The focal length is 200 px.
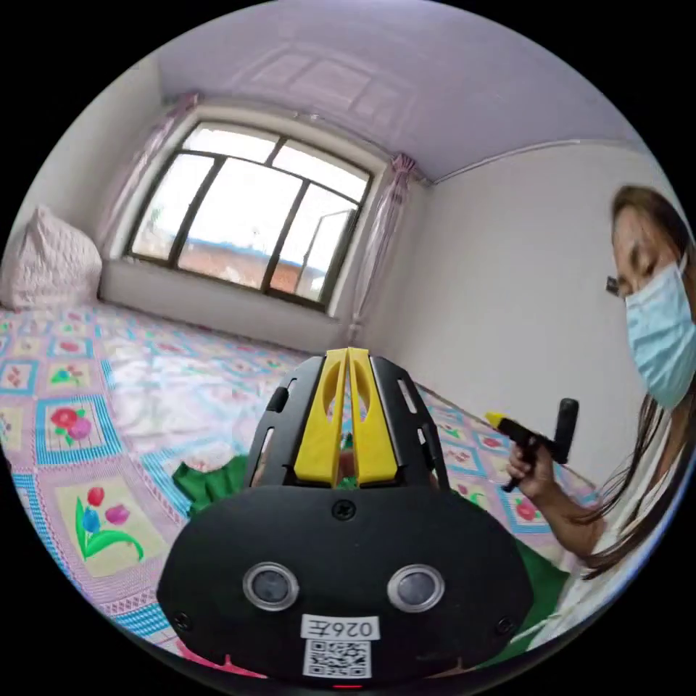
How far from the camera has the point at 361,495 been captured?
0.164ft

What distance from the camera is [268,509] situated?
45mm

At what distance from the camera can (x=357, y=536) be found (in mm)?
40

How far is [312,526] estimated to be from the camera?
42 mm

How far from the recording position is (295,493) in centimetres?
5.0

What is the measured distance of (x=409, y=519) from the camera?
0.143ft

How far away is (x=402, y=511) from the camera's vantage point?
0.149 ft

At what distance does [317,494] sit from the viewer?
1.95 inches

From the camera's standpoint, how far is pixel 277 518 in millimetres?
43
